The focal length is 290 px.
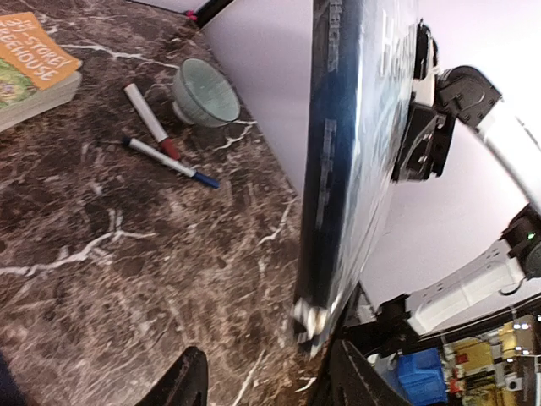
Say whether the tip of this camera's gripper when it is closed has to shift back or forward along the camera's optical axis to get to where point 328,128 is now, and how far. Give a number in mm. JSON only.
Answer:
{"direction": "back", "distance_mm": 25}

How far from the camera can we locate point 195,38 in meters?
0.525

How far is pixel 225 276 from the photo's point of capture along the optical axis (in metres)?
0.342

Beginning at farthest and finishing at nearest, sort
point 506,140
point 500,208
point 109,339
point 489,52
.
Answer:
point 500,208
point 489,52
point 506,140
point 109,339

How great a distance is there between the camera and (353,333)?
0.473 meters

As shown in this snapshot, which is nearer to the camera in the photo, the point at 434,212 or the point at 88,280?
the point at 88,280

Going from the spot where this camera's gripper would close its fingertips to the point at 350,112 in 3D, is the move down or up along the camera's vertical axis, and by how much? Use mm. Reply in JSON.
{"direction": "up", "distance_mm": 76}

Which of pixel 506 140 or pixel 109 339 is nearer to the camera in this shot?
pixel 109 339

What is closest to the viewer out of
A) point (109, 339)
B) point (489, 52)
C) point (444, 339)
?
point (109, 339)

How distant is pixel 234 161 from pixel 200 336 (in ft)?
0.900

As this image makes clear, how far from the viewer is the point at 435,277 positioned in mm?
593

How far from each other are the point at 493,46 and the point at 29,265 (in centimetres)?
76.7

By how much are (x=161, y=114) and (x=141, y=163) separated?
9.4 cm

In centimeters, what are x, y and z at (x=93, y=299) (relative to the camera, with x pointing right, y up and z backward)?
(-14.1, -7.9, -20.5)

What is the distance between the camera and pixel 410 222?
0.589 metres

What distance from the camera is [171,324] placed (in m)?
0.256

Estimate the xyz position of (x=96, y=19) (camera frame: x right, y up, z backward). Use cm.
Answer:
(-24.2, 26.8, -31.5)

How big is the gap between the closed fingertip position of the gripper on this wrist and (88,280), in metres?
0.189

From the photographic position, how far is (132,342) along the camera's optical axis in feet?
0.705

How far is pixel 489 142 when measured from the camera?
256 millimetres

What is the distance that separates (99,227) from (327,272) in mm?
230

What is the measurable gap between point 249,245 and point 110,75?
298 millimetres

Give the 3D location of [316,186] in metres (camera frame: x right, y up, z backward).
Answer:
(0.014, 0.005, -0.073)

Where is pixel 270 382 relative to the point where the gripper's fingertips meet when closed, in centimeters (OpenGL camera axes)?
(0.6, -17.1, -22.6)

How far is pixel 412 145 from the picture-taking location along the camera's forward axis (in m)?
0.218

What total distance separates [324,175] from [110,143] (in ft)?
0.922
